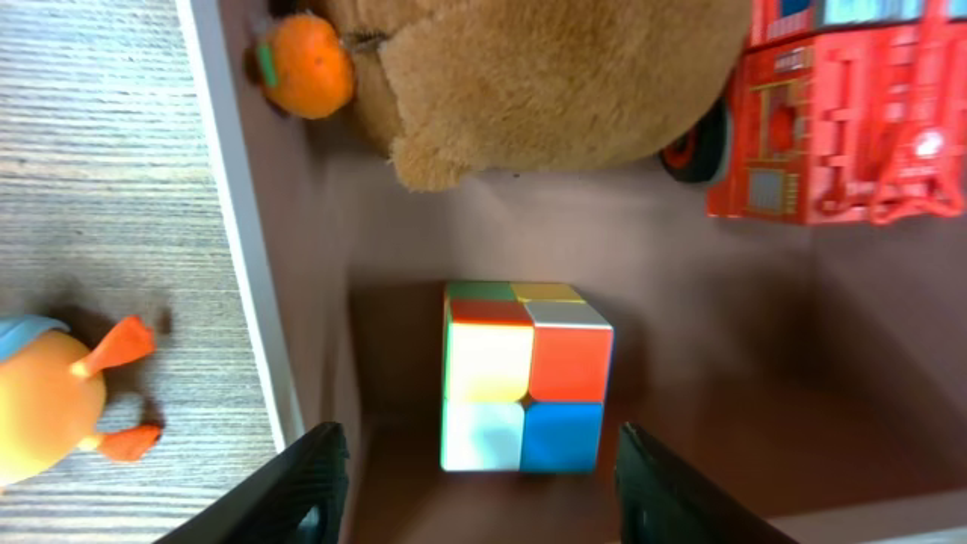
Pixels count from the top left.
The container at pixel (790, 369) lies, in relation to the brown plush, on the right side of it in the image.
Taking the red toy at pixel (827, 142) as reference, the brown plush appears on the left side in the photo.
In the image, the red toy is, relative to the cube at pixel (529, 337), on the right.
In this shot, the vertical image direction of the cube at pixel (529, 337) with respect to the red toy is down.
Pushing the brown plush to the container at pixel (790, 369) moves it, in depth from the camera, farther
